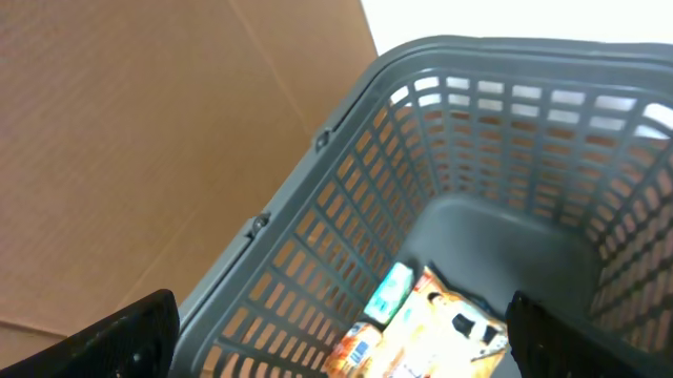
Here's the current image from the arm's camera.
Query: Depth estimate for the spot at <62, 96>, please. I need it in centimeters.
Result: approximately 29.4cm
Query: Which is closest to the camera between the grey basket at <314, 210> and the orange packet at <427, 331>?
Result: the grey basket
Query: How far away does the spot at <35, 87> sit from the point where this was shot, in centimeters?
Result: approximately 27.9cm
Query: Work out how far the spot at <553, 135> is from the camera's viewpoint. I need it in centimeters.
Result: approximately 34.7cm
